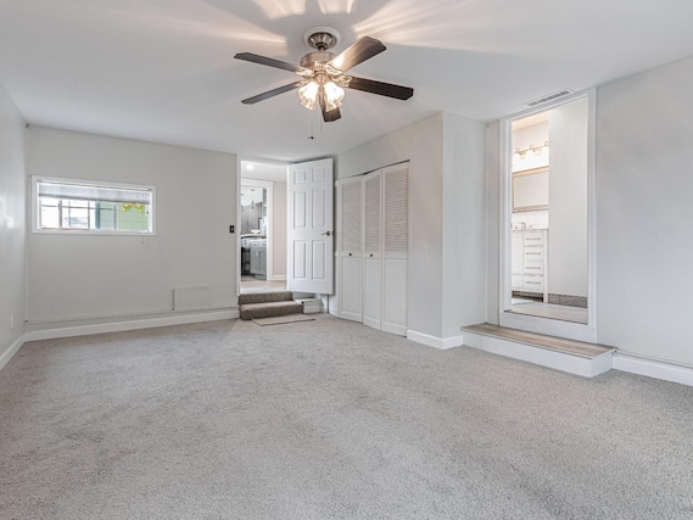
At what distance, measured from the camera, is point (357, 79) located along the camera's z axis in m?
2.41

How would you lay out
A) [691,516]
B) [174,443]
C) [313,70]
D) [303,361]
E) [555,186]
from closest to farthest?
[691,516] < [174,443] < [313,70] < [303,361] < [555,186]

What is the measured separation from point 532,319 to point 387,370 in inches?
66.4

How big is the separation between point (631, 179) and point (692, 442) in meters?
2.01

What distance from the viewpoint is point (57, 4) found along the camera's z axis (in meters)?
2.02

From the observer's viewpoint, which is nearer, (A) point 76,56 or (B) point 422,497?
(B) point 422,497

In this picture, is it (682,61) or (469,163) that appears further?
(469,163)

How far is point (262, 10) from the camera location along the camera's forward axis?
2099 mm

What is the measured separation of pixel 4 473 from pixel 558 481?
246cm

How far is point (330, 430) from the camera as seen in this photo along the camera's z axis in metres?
2.01

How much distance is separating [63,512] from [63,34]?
2.78 meters

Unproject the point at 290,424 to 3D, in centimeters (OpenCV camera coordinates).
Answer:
(-33, 96, 207)

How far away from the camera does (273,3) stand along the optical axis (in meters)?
2.04

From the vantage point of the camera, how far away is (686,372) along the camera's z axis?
275 cm

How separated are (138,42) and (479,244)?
11.9 ft

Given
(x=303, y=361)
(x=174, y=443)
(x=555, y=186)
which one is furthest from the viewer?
(x=555, y=186)

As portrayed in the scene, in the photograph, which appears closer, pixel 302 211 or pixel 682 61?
pixel 682 61

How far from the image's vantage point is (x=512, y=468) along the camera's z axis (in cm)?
167

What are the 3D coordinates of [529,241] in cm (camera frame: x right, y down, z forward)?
(265, -27, 529)

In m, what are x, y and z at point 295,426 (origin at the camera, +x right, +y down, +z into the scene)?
(-0.30, 0.96, 2.05)

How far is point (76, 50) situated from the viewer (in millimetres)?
2498

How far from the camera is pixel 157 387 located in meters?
2.59

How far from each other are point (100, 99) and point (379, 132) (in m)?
2.93
